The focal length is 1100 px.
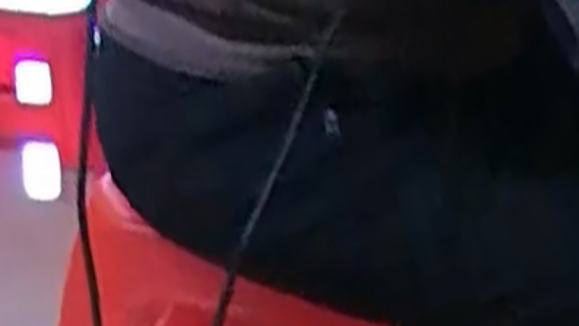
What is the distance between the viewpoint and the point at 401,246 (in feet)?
2.59

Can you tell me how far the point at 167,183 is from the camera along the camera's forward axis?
0.83 m

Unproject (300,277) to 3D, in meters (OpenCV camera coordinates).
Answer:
(0.008, 0.083, 0.801)

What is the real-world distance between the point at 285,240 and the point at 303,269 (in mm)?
48

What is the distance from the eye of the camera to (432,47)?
74.2 cm

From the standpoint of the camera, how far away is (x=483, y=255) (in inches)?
30.28

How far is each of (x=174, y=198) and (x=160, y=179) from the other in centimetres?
1.8

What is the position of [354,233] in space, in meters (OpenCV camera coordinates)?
(0.046, 0.049, 0.766)

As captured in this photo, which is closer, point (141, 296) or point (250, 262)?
point (250, 262)

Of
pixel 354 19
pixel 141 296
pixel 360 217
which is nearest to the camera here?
pixel 354 19

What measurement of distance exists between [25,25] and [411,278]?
50.83 inches

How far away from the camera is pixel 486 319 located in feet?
2.67

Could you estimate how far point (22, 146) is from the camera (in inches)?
82.89

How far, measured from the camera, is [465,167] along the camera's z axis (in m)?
0.72

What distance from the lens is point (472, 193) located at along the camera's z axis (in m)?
0.73

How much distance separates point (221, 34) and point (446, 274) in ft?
0.78

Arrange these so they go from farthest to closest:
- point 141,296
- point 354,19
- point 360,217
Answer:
point 141,296
point 360,217
point 354,19

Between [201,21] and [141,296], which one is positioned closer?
[201,21]

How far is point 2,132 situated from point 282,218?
145.9cm

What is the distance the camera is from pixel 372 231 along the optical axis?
770mm

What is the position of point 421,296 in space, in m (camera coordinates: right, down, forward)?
(0.100, 0.101, 0.822)

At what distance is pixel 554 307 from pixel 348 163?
21.6 centimetres
